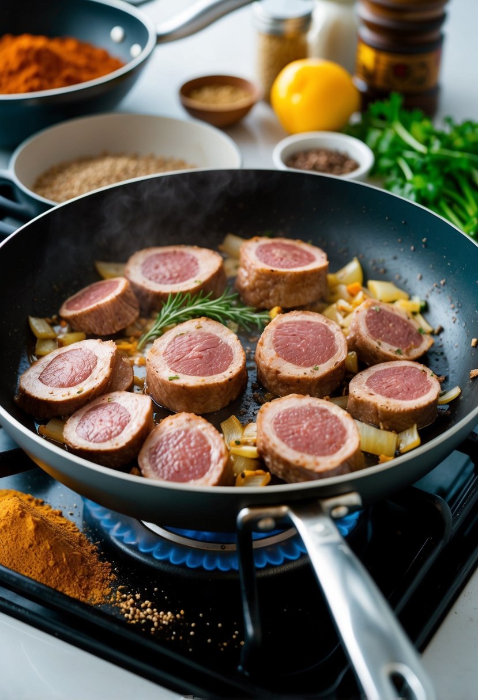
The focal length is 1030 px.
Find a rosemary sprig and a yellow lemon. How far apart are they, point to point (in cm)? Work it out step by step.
Rosemary sprig: pixel (206, 308), depth ≈ 67.6 cm
Yellow lemon: pixel (314, 96), depth ≈ 84.1 cm
Difference across the image ≈ 19.9 cm
Depth difference = 84.1 - 67.6 = 16.5 cm
Straight-line distance = sqrt(difference across the image^2 + depth difference^2) = sqrt(19.9^2 + 16.5^2) = 25.9 cm
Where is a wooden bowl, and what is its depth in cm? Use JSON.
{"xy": [218, 107], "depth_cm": 88.0}
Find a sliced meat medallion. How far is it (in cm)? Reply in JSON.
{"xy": [68, 378], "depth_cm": 62.6}
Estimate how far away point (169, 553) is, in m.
0.584
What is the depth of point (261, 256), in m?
0.701
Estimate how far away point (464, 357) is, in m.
0.655
